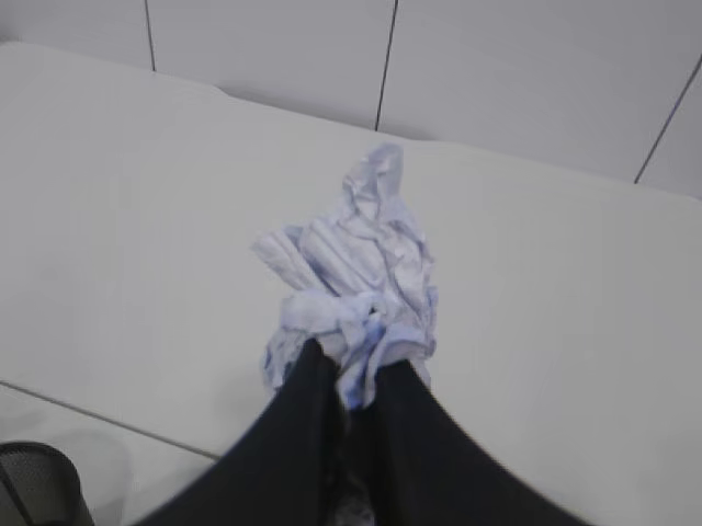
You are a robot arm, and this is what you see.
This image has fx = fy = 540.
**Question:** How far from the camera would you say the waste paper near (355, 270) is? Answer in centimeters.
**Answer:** 11.6cm.

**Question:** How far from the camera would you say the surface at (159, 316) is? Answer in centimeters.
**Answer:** 51.4cm.

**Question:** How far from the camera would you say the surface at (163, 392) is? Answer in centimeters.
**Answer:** 44.9cm.

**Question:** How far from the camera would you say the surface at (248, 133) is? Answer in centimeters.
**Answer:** 81.0cm.

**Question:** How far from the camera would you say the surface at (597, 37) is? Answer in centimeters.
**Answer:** 69.4cm.

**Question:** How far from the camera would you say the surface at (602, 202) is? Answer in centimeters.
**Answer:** 75.2cm.

